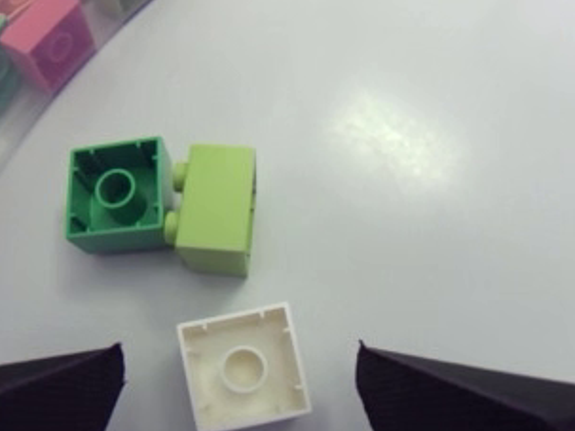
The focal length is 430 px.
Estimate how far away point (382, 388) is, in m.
0.091
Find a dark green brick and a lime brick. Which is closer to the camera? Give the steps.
Dark green brick: at (116, 200), depth: about 14.1 cm
Lime brick: at (217, 207), depth: about 11.6 cm
Comparison: 11.6 < 14.1
Closer to the camera: lime brick
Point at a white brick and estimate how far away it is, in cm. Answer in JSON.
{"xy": [241, 371], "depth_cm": 11.5}
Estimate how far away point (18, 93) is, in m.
0.142
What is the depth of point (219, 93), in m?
0.163
